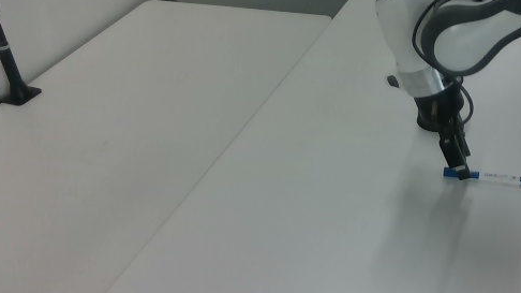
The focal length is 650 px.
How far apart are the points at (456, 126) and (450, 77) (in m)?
0.102
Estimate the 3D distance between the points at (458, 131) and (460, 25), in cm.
25.7
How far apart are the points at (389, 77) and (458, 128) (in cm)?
14.2
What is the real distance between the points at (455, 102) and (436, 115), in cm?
3.5
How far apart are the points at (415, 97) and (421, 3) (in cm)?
16.7
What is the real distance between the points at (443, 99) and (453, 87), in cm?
2.6
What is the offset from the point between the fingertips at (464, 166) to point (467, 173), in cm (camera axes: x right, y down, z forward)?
-0.3, 1.1, -3.8
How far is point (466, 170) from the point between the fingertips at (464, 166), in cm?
4.2
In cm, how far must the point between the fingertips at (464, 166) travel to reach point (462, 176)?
4.4
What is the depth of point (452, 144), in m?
1.048
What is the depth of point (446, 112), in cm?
105.2
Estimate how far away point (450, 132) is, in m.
1.066
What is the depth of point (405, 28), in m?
0.974
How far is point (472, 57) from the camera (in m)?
0.881
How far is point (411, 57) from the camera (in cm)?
100.4
